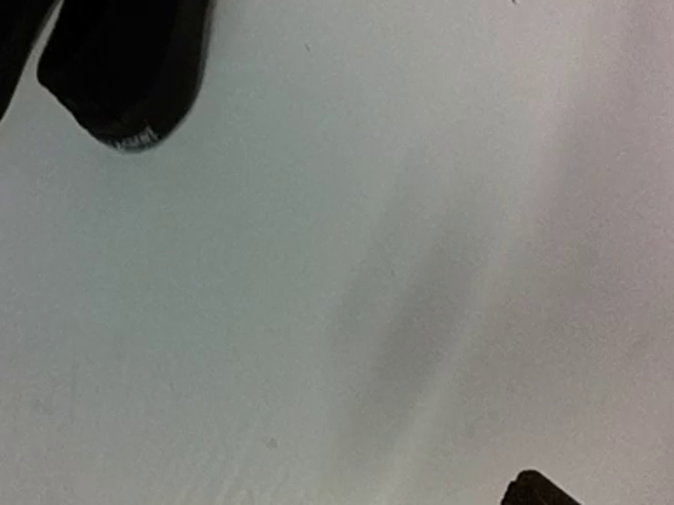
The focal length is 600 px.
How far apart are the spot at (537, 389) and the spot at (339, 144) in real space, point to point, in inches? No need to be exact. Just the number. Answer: 5
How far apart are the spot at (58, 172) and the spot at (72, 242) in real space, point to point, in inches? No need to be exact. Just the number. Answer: 2
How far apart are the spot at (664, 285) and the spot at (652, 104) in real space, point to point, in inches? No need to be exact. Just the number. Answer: 3
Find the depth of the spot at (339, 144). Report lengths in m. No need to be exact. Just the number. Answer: 0.27
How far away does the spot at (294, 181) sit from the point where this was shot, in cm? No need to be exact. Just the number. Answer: 27
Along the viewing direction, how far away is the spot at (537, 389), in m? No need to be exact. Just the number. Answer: 0.22
